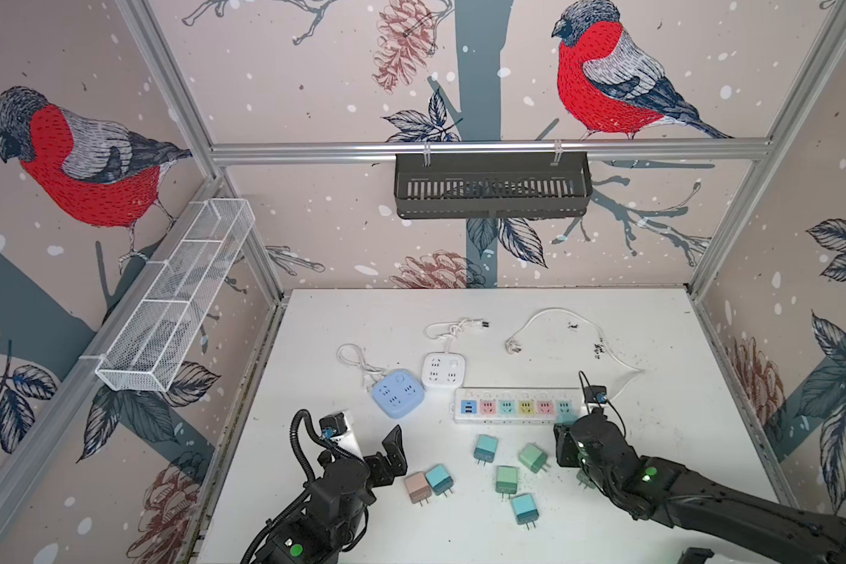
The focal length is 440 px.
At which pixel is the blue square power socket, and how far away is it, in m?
(399, 392), 1.001 m
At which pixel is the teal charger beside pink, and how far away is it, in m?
(439, 479), 0.871 m
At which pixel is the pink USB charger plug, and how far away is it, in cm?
(418, 488), 86.4 cm
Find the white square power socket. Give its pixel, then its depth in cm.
(439, 369), 103.9 cm
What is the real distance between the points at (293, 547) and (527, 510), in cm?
43.2
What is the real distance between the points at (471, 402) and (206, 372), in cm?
58.8
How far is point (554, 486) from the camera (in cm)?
88.6
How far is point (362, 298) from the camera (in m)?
1.236
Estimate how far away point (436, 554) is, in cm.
81.0
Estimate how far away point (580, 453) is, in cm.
66.7
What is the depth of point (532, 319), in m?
1.148
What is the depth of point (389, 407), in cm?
97.6
